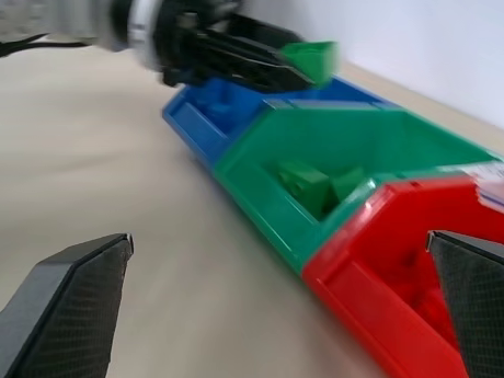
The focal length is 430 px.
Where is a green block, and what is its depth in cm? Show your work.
Location: (315, 58)
Edge pixels: (308, 43), (308, 78)
Apparent size = 78 - 43 = 35 px
Physical size ≈ 2.1 cm
Depth = focal length · physical size / apparent size = 430 · 2.1 / 35 = 25.8 cm
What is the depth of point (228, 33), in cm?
29.3
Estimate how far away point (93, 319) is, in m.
0.079
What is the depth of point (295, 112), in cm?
31.4
